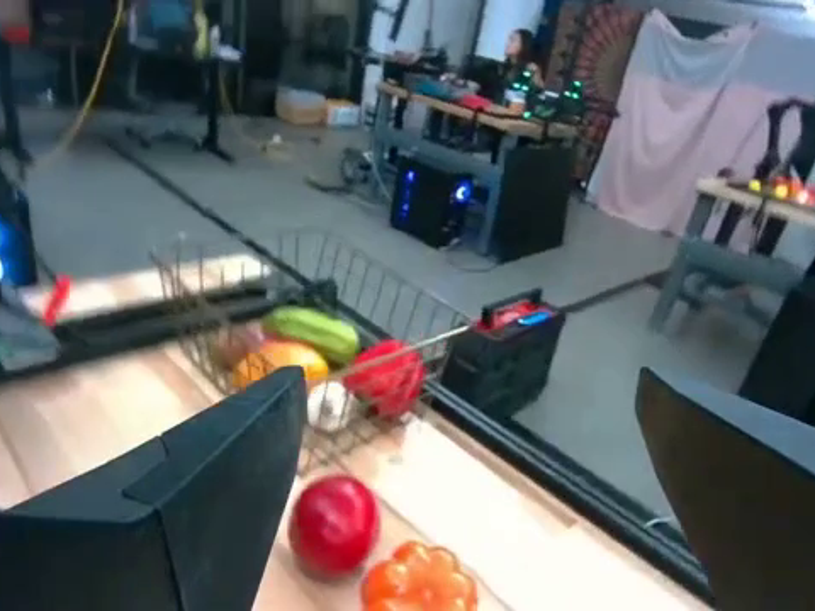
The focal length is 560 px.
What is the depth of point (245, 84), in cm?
501.8
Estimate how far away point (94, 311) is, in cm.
63.2
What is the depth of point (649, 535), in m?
0.485
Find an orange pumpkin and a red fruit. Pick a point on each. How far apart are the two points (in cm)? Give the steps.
Orange pumpkin: at (420, 582), depth ≈ 34.9 cm
Red fruit: at (337, 510), depth ≈ 39.8 cm
Gap across the image ≈ 6.7 cm
Depth gap = 39.8 − 34.9 = 4.9 cm
Distance = √(gap across the image² + depth gap²) = √(6.7² + 4.9²) = 8.3 cm
